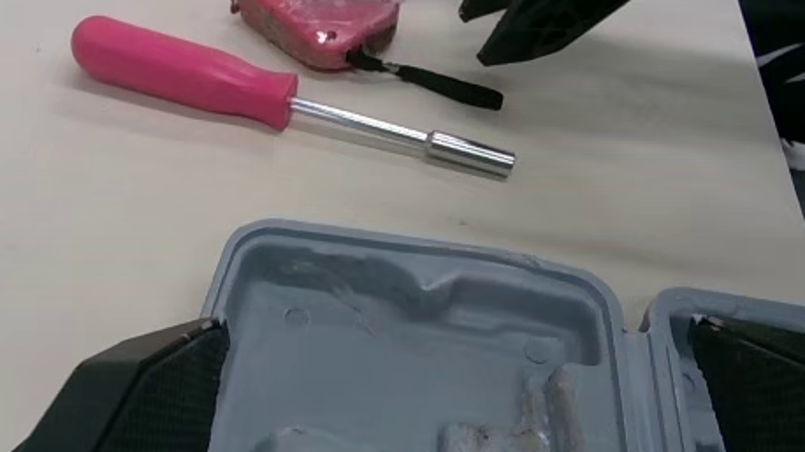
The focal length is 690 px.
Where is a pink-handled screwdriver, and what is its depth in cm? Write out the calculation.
Position in the image: (160, 65)
Edge pixels: (72, 40), (512, 167)
Span in pixels = sqrt((512 - 72)^2 + (167 - 40)^2) = 458 px
Actual span: about 17.3 cm
Depth = focal length * actual span / span in pixels = 690 * 17.3 / 458 = 26.1 cm
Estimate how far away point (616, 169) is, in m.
0.275
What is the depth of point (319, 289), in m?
0.213
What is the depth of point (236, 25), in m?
0.305
